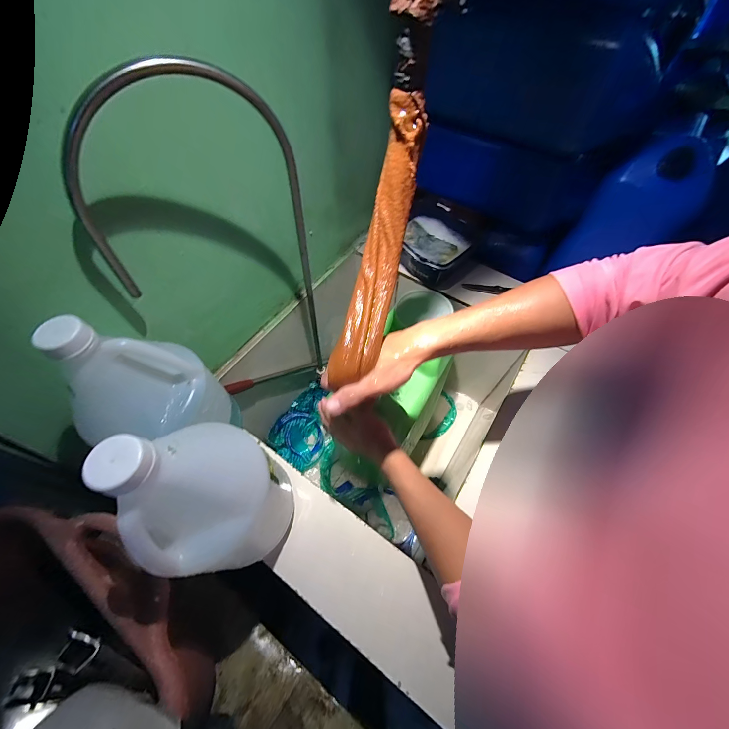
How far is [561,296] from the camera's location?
0.322 meters

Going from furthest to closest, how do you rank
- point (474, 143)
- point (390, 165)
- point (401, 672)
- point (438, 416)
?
point (438, 416) → point (474, 143) → point (401, 672) → point (390, 165)

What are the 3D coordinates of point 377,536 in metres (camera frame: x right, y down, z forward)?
(0.019, 0.253, 0.457)

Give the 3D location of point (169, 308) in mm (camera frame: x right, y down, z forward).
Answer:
(-292, -83, 463)

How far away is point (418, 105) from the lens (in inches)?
10.71

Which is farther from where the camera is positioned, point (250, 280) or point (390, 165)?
point (250, 280)

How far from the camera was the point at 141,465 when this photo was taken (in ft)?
0.744

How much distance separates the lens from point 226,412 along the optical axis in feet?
1.495

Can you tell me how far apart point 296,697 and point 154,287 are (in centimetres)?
59.6

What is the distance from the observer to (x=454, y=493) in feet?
2.639

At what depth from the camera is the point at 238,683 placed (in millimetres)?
429

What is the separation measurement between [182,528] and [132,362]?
19.1cm

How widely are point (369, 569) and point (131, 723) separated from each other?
0.291 m

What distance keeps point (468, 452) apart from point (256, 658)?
0.666 meters

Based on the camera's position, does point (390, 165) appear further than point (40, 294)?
No

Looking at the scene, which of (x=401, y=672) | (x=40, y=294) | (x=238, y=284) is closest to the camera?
(x=40, y=294)

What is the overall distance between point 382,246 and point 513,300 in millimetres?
153

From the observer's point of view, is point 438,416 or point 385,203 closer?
point 385,203

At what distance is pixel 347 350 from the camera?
1.092 feet

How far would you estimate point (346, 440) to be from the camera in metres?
0.476

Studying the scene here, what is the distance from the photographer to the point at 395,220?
1.064 ft

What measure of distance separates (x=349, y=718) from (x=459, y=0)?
778mm

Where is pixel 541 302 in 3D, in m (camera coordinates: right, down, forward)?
(0.185, -0.065, 0.324)
